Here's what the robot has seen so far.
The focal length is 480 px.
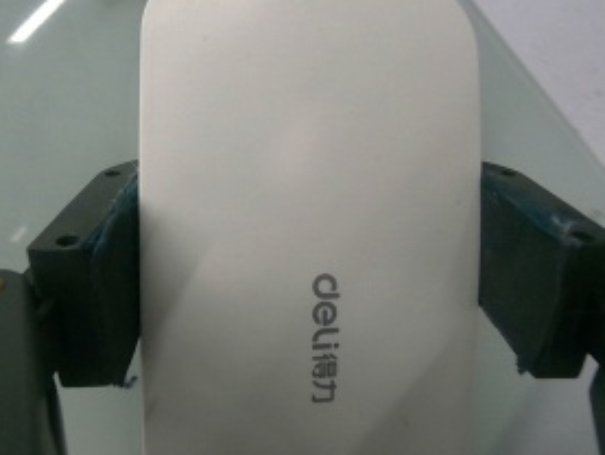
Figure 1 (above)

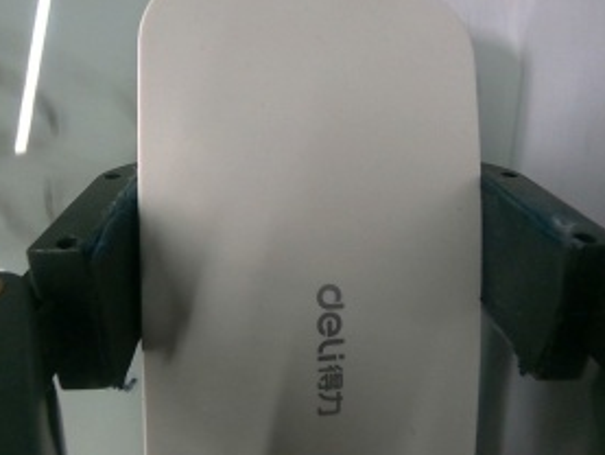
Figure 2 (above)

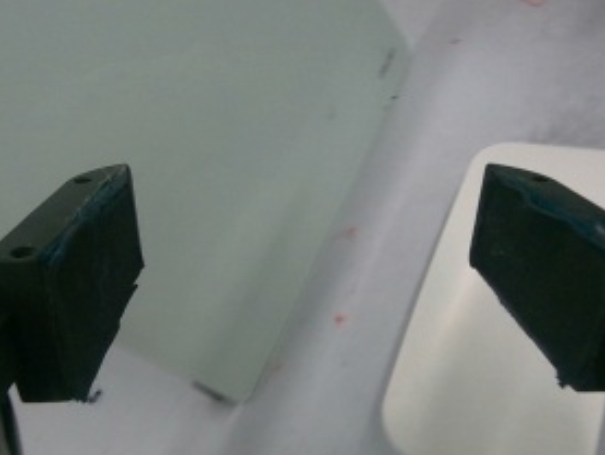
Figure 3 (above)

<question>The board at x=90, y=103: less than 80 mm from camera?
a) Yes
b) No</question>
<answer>b) No</answer>
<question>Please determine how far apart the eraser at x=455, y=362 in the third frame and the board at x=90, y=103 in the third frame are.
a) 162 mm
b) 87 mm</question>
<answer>a) 162 mm</answer>
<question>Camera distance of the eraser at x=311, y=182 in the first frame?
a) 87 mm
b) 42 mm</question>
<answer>a) 87 mm</answer>
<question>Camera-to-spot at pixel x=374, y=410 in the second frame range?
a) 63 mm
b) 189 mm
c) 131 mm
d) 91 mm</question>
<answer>d) 91 mm</answer>
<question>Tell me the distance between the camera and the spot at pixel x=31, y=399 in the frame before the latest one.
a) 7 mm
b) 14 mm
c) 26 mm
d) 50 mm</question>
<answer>d) 50 mm</answer>
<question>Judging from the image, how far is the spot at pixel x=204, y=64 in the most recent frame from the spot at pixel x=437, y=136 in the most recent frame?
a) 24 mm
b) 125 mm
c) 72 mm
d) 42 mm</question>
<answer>b) 125 mm</answer>
